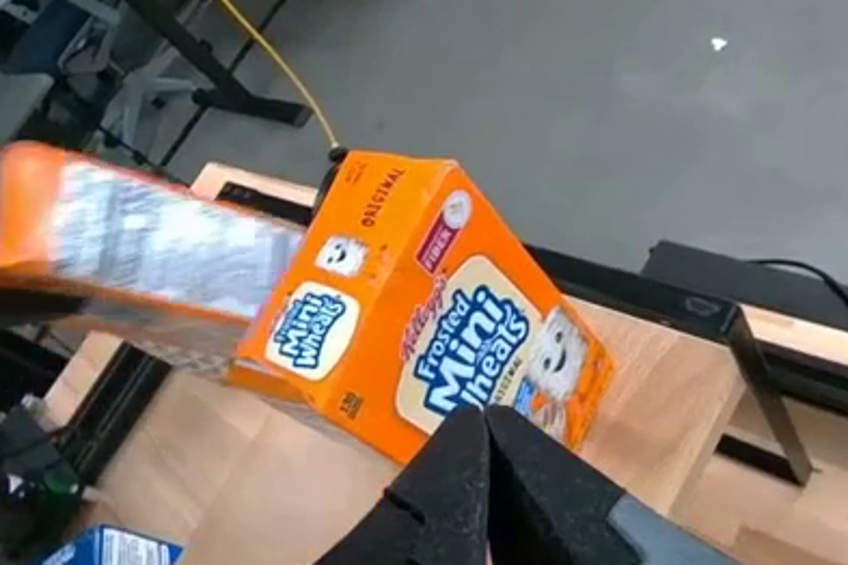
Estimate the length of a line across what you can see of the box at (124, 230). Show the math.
Physical size ≈ 5.1 cm
Edge pixels: (93, 322), (144, 173)
Size in pixels = √((144 - 93)² + (322 - 173)²) = 157 px
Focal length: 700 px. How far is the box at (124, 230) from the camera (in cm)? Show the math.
Distance = focal length × physical size / size in pixels = 700 × 5.1 / 157 = 22.7 cm
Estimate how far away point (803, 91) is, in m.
1.439
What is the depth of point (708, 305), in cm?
21.4
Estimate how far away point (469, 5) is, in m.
2.278
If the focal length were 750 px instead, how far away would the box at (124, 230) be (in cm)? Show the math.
Distance = focal length × physical size / size in pixels = 750 × 5.1 / 157 = 24.4 cm
